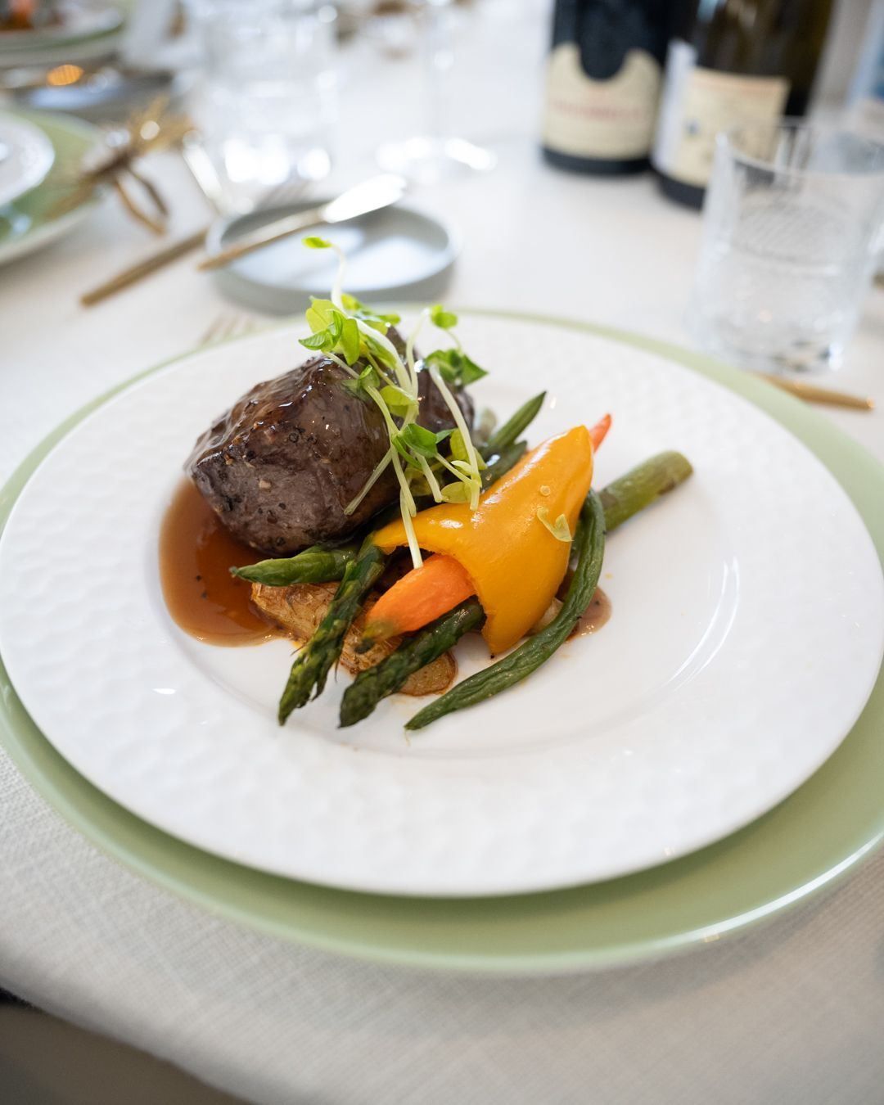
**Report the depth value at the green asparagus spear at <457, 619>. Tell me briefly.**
About 36.2 centimeters from the camera.

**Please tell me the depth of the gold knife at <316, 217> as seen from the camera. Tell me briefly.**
Close to 58.5 centimeters.

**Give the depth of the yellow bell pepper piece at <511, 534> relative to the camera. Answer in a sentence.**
I'd say 36.9 centimeters.

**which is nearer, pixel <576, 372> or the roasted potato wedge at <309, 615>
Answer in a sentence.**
The roasted potato wedge at <309, 615> is in front.

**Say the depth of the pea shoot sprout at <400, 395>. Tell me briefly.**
38.5 centimeters or so.

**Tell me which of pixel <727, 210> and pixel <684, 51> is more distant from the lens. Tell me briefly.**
Looks like pixel <684, 51>.

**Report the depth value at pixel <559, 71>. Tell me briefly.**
64.5 centimeters.

